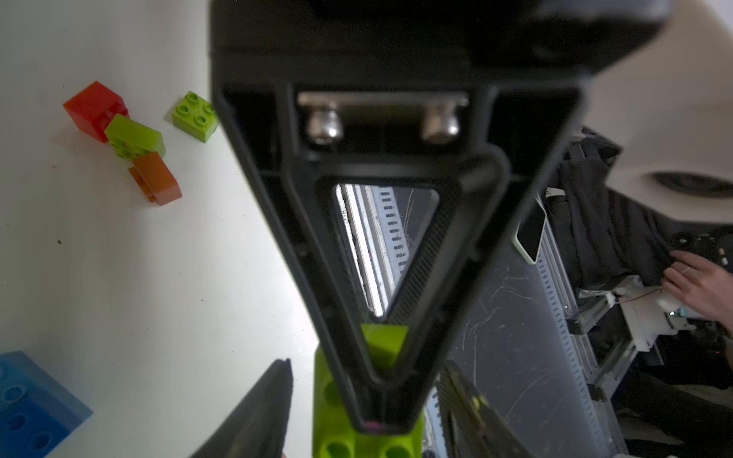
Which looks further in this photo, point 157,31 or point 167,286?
point 157,31

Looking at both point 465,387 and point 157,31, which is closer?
point 465,387

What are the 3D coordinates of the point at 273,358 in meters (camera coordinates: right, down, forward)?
(-0.091, 0.121, 0.252)

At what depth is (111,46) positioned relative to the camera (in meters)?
0.243

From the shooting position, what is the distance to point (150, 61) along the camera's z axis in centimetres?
25.7

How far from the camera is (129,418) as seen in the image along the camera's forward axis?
0.634 feet

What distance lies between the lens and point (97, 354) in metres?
0.193

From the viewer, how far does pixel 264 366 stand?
0.811ft

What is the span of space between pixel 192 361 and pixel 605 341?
89.1 cm

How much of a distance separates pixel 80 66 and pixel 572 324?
2.767 feet

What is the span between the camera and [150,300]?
0.215 meters

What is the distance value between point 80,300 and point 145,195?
0.089m

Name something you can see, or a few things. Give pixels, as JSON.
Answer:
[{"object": "lime brick", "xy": [384, 342]}]

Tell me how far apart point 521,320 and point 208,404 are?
1.605 feet

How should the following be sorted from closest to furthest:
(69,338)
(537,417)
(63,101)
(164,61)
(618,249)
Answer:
1. (69,338)
2. (63,101)
3. (164,61)
4. (537,417)
5. (618,249)

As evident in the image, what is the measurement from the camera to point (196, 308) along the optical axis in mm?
230

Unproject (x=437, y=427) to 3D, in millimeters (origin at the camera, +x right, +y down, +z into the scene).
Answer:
(94, 244, 333)

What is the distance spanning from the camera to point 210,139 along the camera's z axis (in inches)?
10.62
